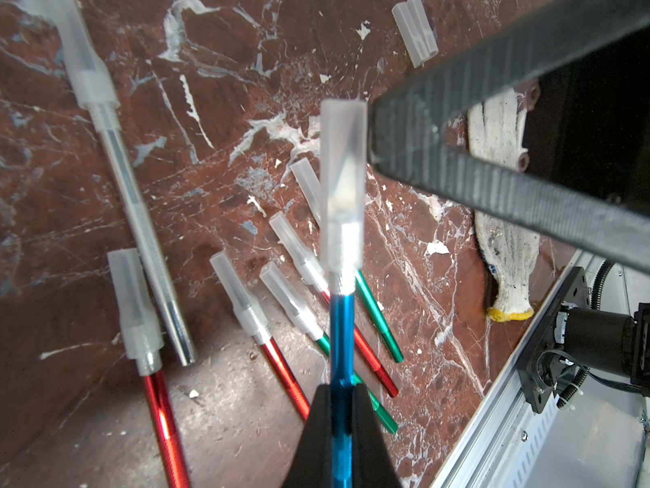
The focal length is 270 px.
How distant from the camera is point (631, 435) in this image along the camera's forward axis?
1.713 ft

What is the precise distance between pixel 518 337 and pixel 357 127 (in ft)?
1.074

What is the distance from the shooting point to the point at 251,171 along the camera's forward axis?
145 mm

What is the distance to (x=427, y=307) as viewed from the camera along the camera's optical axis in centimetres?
21.4

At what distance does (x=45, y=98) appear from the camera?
0.352 ft

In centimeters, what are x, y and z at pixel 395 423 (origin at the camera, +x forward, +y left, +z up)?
(18.6, -4.9, -11.6)

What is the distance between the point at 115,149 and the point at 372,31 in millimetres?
173

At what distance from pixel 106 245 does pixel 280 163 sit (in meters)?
0.085

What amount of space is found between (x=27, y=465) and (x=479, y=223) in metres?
0.298

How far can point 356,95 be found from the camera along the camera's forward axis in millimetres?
180

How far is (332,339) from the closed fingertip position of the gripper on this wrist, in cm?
2.7

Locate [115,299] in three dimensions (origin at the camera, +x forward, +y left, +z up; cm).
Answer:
(11.7, 8.5, -2.1)

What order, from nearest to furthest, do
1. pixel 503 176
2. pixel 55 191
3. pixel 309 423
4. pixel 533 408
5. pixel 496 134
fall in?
pixel 503 176, pixel 309 423, pixel 55 191, pixel 496 134, pixel 533 408

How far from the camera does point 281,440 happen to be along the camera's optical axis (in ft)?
0.499

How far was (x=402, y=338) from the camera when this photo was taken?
19.9cm

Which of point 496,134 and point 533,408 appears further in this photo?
point 533,408

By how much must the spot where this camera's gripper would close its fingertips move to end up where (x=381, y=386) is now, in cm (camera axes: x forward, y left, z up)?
(9.3, -3.4, -4.2)

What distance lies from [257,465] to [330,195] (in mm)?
147

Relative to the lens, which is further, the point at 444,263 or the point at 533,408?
the point at 533,408

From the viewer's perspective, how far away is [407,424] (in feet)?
0.660

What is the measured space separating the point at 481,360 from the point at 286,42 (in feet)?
0.943

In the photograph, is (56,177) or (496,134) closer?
(56,177)

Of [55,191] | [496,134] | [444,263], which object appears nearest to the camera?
[55,191]

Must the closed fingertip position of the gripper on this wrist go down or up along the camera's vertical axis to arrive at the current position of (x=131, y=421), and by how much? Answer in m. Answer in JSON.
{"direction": "down", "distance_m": 0.019}

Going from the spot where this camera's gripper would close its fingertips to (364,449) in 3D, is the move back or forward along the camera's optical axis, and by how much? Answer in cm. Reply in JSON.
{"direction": "back", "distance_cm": 2.9}

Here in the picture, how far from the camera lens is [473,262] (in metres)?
0.246

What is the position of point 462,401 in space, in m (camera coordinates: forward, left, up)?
(0.236, -0.123, -0.131)
